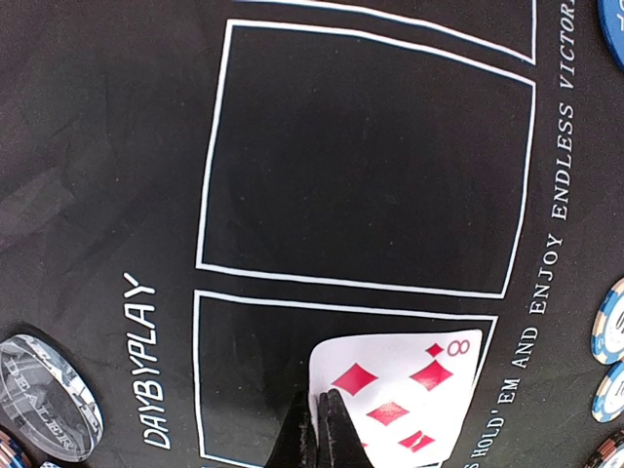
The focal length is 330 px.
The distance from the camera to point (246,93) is eighty-two millimetres.
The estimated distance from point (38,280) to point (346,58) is one hundred twenty-five millimetres.
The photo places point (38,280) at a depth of eighty-nine millimetres.
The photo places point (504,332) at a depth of ninety-five millimetres.
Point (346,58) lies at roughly eighty-one millimetres from the camera.
